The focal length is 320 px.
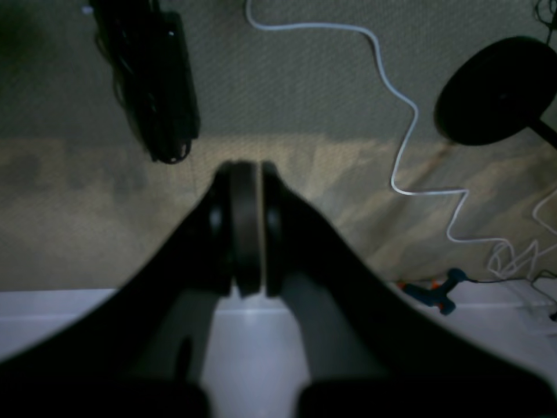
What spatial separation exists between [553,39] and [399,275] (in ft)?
2.356

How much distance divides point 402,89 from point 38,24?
641 mm

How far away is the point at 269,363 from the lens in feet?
3.083

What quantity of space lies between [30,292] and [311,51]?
1084 mm

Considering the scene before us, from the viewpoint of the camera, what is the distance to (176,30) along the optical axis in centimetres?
47.9

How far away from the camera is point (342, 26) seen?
0.535m

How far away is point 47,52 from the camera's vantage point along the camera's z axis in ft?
1.668

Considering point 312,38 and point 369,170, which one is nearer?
point 312,38

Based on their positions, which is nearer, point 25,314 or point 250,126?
point 250,126

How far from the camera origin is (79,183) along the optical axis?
2.281 feet

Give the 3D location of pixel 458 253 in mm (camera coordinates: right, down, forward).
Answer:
(558, 138, 1026)

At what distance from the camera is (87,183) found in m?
0.698

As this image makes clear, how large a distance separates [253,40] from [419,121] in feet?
1.248

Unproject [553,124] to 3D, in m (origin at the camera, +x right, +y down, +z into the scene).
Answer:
(0.604, -0.186, 0.734)

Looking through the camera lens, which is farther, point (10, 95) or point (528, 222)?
point (528, 222)

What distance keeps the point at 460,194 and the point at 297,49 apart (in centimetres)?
57.3

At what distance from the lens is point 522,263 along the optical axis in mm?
1106

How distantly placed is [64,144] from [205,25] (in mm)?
381

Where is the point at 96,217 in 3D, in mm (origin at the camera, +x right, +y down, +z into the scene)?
(-459, 23, 773)

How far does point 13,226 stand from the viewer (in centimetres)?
76.2

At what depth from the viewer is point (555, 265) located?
1136 mm
